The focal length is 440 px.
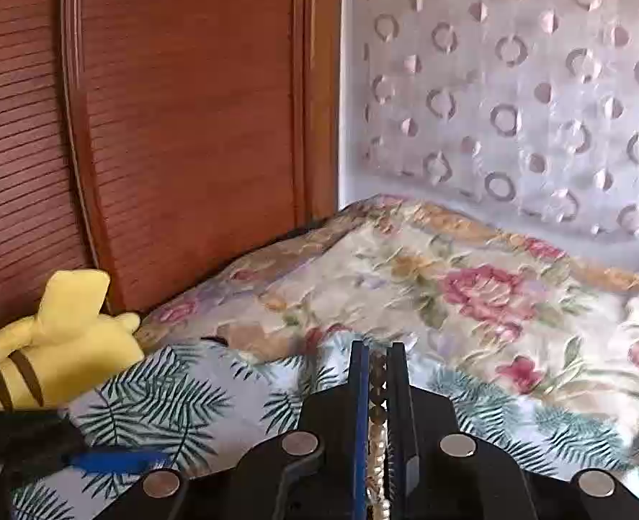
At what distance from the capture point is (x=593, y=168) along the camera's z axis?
1629mm

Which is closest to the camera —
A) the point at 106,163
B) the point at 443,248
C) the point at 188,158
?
the point at 106,163

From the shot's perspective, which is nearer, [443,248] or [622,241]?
[443,248]

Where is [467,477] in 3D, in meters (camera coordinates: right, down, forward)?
(0.026, 0.040, 0.071)

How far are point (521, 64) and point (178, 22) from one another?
145.6 centimetres

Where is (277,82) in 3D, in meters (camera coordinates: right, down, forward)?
(-0.131, -0.508, 1.211)

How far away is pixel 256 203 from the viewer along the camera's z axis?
1.297 metres

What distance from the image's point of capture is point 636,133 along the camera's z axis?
56.93 inches

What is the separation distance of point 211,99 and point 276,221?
1.511ft

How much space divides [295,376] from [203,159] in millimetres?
612

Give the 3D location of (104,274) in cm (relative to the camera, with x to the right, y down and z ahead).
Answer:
(-36.2, 2.6, 68.2)

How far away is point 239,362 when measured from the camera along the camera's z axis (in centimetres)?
48.2

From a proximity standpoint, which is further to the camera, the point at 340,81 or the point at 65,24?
the point at 340,81

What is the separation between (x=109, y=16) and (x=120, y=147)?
0.950ft

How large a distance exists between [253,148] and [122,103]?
17.38 inches

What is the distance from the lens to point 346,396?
0.333 feet

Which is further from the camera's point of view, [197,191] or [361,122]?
[361,122]

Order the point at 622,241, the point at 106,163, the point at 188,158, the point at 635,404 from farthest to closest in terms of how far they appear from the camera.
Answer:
the point at 622,241 > the point at 188,158 > the point at 106,163 > the point at 635,404

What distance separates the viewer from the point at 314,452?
0.263 ft

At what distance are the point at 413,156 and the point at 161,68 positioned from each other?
1520 mm

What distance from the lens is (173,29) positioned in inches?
35.05

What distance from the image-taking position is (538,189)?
1.830 meters

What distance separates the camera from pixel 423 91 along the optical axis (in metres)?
1.995
